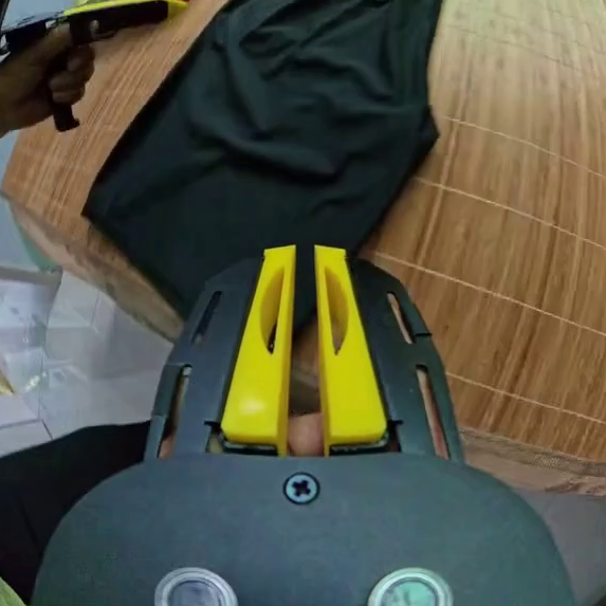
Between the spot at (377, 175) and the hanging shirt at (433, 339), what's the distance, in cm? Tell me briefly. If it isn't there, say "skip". skip
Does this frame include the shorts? Yes
